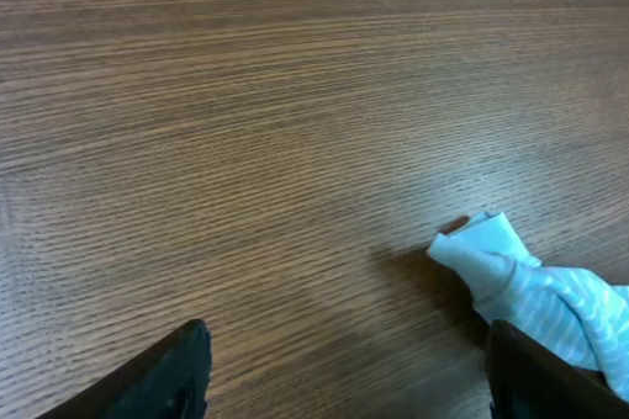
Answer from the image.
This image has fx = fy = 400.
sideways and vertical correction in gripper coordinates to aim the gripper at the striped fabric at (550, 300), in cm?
Right 9.1 cm, down 4.9 cm
